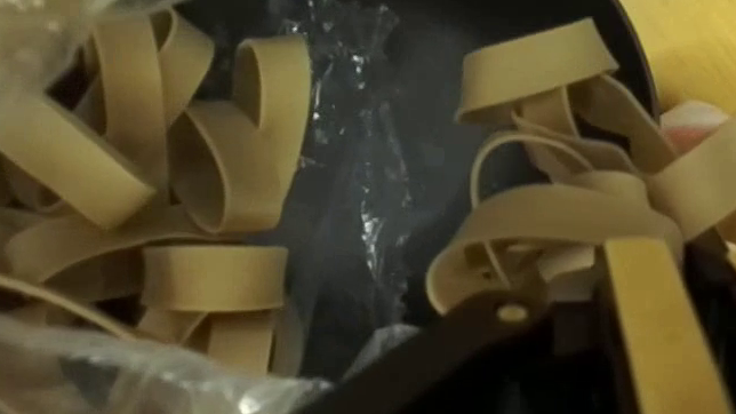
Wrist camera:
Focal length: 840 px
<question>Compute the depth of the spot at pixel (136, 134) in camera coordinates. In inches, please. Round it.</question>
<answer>8 inches</answer>
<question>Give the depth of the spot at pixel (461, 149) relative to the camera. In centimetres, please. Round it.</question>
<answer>29 centimetres</answer>
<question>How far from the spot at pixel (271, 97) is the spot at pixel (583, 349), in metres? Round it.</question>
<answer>0.12 metres</answer>
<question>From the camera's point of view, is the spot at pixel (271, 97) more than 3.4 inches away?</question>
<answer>yes</answer>
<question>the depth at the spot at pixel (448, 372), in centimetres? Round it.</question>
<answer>11 centimetres</answer>
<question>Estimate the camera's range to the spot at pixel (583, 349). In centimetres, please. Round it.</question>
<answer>12 centimetres</answer>
